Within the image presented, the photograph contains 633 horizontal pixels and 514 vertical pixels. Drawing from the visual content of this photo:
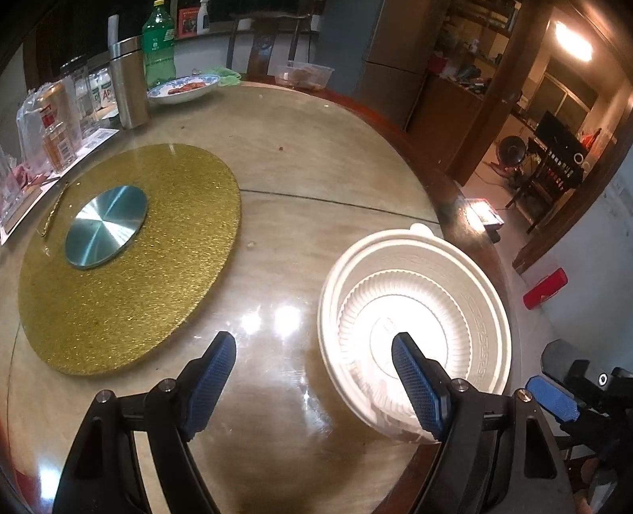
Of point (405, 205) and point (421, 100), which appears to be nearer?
point (405, 205)

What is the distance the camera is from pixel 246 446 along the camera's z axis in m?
0.138

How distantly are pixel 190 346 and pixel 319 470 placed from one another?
0.144 m

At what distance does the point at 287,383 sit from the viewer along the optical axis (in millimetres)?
173

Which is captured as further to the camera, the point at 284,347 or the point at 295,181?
the point at 295,181

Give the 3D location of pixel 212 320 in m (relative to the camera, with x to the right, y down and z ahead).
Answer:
(-0.088, 0.053, 0.190)

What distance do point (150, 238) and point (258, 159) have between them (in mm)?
190

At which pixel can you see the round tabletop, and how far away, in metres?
[284, 166], 0.323 metres

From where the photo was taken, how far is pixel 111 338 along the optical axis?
14.2 cm

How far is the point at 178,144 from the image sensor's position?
0.294m

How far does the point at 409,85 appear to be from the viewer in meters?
1.254

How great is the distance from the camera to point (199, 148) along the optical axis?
11.48 inches

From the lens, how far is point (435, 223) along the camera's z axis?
31.6 centimetres

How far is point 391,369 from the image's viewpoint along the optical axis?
159 millimetres

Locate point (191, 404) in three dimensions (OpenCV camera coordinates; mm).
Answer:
(-40, 47, 61)

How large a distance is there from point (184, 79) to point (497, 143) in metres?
3.233

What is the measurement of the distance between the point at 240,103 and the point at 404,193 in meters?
0.393

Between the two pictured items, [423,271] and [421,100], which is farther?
[421,100]
